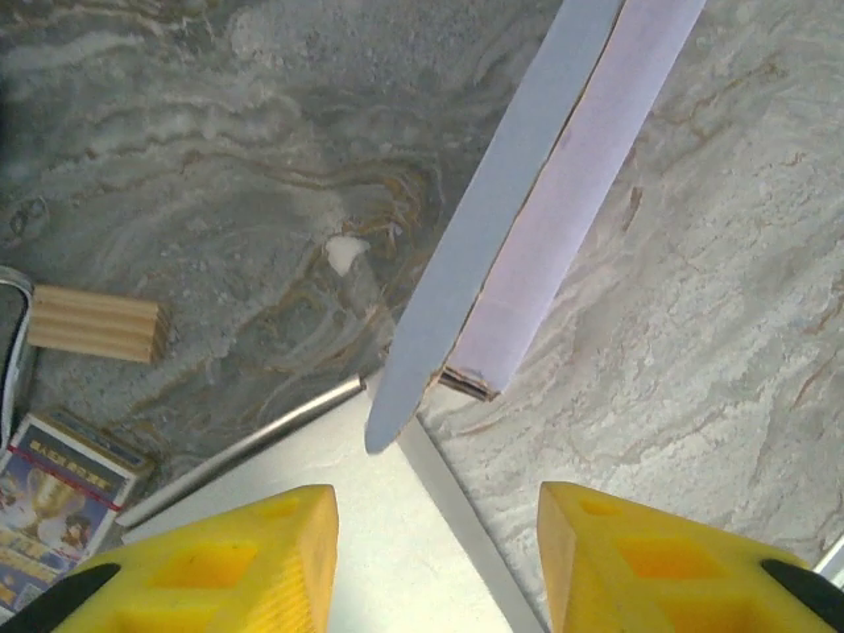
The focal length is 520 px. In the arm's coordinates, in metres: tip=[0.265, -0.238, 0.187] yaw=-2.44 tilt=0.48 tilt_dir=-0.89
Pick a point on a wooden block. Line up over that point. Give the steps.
Wooden block: at (77, 322)
Going straight down, the gripper lands at: (432, 399)
Gap right in the image ~ -0.170 m
Gap up in the image ~ 0.039 m
Image right, in the arm's axes = (cos(yaw), sin(yaw)) = (cos(-2.44), sin(-2.44)) = (-0.764, -0.645)
Image up, in the arm's axes = (-sin(yaw), cos(yaw)) = (0.645, -0.764)
Move = gap right * image right + gap up * image up = -0.170 * (-0.764, -0.645) + 0.039 * (0.645, -0.764) = (0.155, 0.080) m
Goal = tip + move = (0.265, -0.238) + (0.155, 0.080) = (0.420, -0.158) m
Distance to move = sqrt(0.155**2 + 0.080**2) = 0.174 m
Lined up before the move (within 0.02 m)? 0.174 >= 0.02, so no
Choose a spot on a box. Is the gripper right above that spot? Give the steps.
Box: at (69, 478)
Going straight down, the gripper lands at: (432, 399)
Gap right in the image ~ -0.172 m
Gap up in the image ~ -0.035 m
Image right, in the arm's axes = (cos(yaw), sin(yaw)) = (cos(-2.44), sin(-2.44)) = (-0.764, -0.645)
Image up, in the arm's axes = (-sin(yaw), cos(yaw)) = (0.645, -0.764)
Move = gap right * image right + gap up * image up = -0.172 * (-0.764, -0.645) + (-0.035) * (0.645, -0.764) = (0.109, 0.138) m
Goal = tip + move = (0.265, -0.238) + (0.109, 0.138) = (0.374, -0.100) m
Distance to move = sqrt(0.109**2 + 0.138**2) = 0.176 m
Lined up (within 0.02 m)? 0.176 >= 0.02, so no
